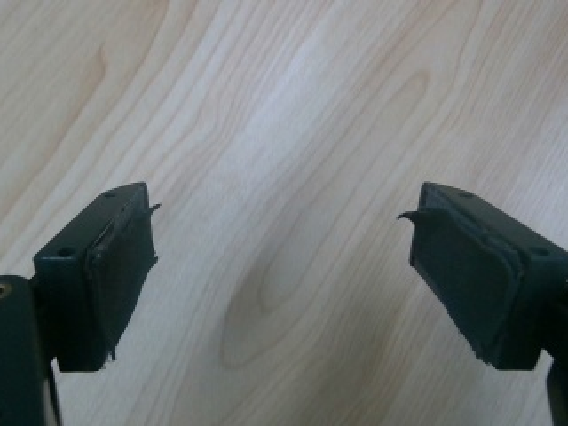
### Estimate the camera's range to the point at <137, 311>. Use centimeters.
13.5 centimeters

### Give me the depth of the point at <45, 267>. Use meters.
0.067 meters

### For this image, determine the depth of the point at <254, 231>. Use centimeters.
13.9 centimeters

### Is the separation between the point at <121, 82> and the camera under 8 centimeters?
no

